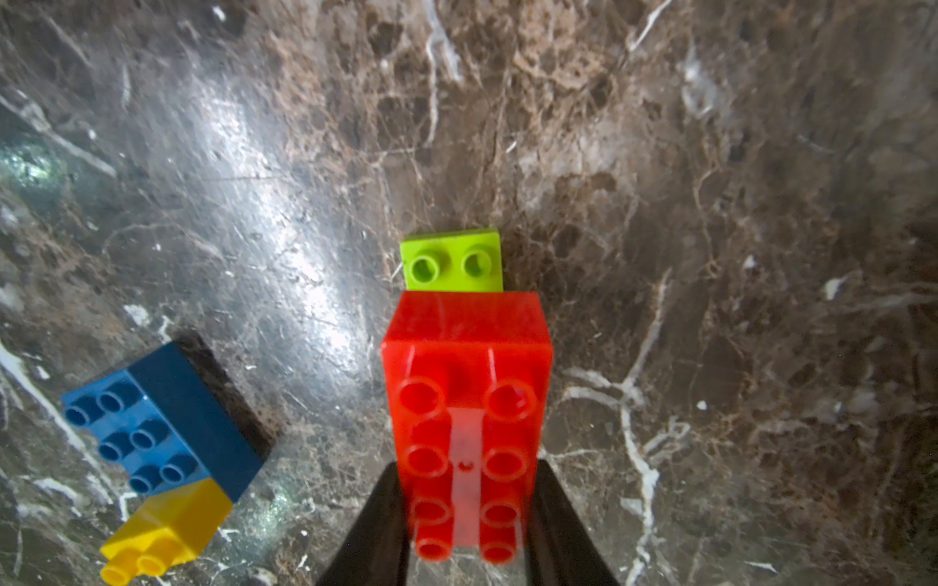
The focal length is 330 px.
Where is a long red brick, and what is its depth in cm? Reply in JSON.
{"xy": [467, 355], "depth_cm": 6.3}
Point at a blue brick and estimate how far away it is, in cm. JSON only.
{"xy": [168, 427], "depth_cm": 12.1}
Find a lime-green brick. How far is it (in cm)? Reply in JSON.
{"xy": [452, 261], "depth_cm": 10.5}
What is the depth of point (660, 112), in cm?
9.7
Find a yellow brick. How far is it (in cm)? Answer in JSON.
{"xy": [162, 527], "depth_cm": 11.2}
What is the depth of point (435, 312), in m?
0.070
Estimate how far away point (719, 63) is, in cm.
9.3
